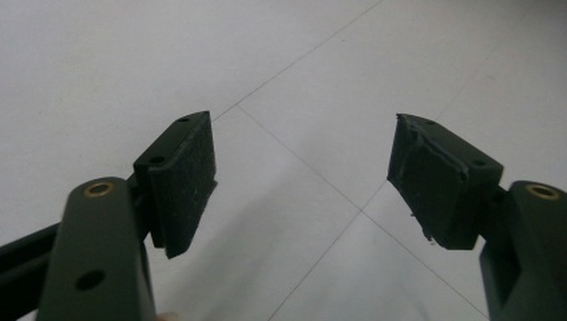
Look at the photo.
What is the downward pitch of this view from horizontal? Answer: 61 deg
